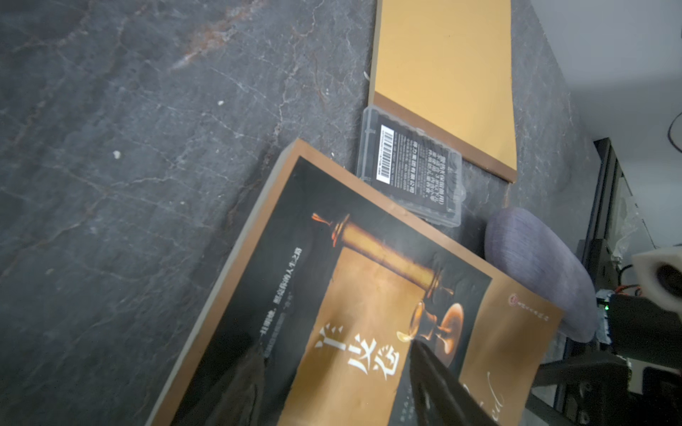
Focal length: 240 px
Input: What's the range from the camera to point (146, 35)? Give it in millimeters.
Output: 104
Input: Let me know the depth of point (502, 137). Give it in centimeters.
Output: 23.0
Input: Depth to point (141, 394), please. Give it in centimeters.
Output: 8.9
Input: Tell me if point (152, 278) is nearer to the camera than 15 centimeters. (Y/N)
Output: Y.
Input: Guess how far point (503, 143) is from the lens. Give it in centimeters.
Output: 23.0
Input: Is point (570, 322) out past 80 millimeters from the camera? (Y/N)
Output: Y.
